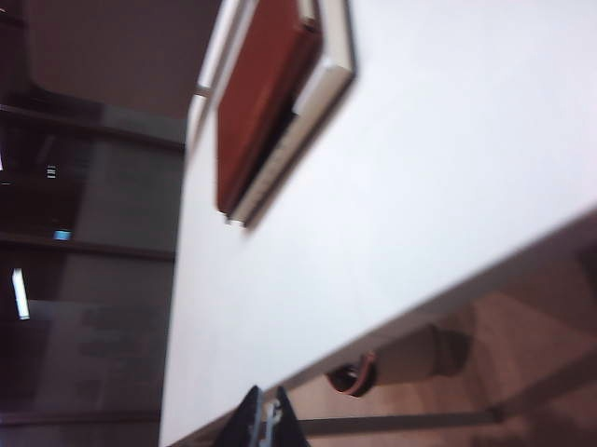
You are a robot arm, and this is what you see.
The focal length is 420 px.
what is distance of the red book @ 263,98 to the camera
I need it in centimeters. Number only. 33.0
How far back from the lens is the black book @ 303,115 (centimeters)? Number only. 32.0
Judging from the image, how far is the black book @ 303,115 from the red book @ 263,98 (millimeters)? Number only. 36
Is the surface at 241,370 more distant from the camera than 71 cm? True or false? False
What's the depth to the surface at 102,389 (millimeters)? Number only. 2566
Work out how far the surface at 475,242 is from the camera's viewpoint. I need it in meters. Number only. 0.170
